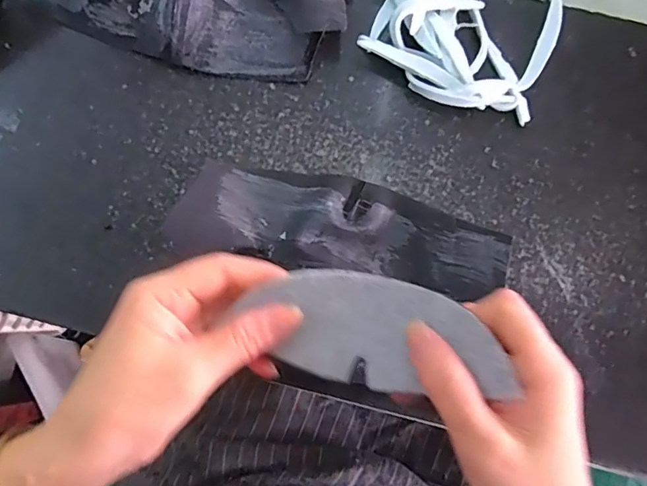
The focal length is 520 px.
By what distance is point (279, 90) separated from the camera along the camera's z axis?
353 mm

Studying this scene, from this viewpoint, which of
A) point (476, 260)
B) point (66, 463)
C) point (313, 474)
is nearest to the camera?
point (66, 463)

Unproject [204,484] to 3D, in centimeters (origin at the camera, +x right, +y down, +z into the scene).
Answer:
(-9.0, 18.2, 39.1)

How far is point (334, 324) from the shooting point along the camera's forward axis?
255 mm

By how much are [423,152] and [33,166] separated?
25.7 cm

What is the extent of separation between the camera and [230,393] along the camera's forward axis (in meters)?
0.421

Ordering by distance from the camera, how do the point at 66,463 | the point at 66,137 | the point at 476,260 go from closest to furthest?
the point at 66,463 → the point at 476,260 → the point at 66,137

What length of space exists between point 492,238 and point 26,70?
1.078 ft

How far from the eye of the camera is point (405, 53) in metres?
0.345

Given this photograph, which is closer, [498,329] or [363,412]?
[498,329]

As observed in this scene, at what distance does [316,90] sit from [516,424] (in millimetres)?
241

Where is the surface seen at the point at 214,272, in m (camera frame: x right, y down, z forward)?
(-0.053, 0.014, 0.251)

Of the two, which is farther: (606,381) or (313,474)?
(313,474)

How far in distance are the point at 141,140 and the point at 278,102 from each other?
0.311 feet

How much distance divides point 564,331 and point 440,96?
6.68 inches

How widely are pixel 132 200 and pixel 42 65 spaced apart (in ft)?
0.386

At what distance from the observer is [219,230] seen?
12.09 inches

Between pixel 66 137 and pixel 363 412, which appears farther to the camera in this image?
pixel 363 412

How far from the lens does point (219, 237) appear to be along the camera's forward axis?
306mm

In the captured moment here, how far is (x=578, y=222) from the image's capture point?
1.106 ft

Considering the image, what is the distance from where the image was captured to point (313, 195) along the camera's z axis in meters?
0.328

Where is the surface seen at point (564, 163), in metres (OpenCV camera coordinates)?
(0.161, -0.053, 0.345)

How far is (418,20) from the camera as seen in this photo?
345 millimetres
